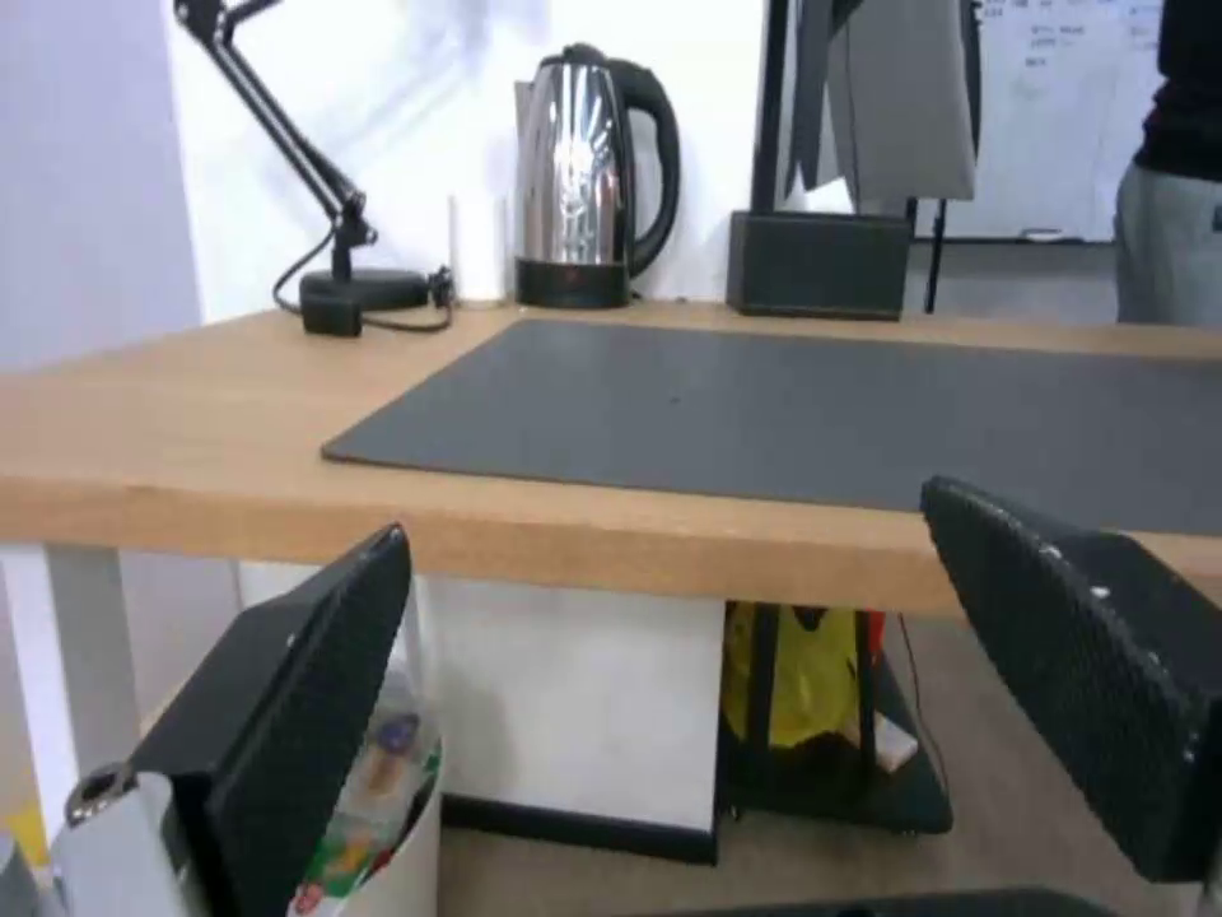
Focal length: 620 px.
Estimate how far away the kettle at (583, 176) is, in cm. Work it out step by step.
Actual size: about 20.3 cm
Endpoints: (517, 175), (679, 178)
Size in the image = sqrt((679 - 517)^2 + (178 - 175)^2) = 162 px
Depth = focal length * actual size / size in the image = 620 * 20.3 / 162 = 77.7 cm
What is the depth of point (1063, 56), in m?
2.332
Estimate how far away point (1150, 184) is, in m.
1.129
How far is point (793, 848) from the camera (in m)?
1.185
